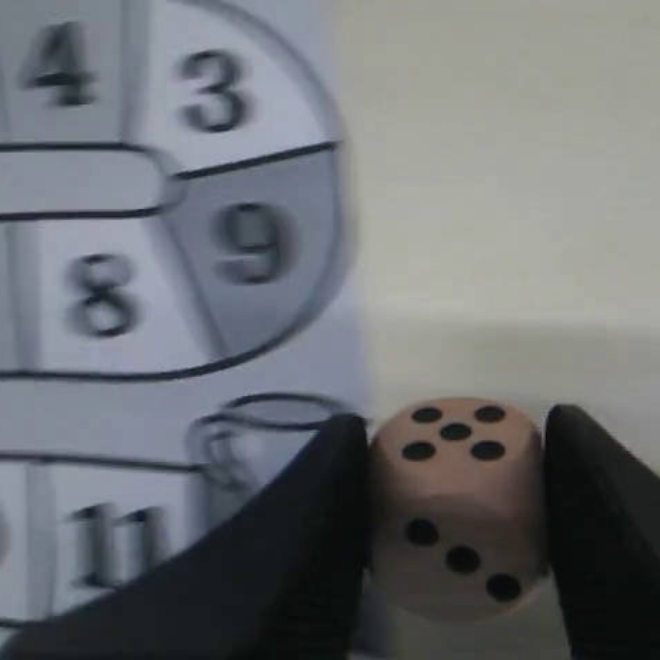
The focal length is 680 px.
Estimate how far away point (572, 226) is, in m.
0.170
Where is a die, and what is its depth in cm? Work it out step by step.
Pixel: (457, 502)
Edge pixels: (457, 397), (461, 620)
Apparent span = sqrt((461 - 457)^2 + (620 - 397)^2) = 223 px
Actual span ≈ 3.8 cm
Distance = focal length * actual span / apparent span = 680 * 3.8 / 223 = 11.6 cm
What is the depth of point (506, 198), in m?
0.173
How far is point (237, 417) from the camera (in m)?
0.179
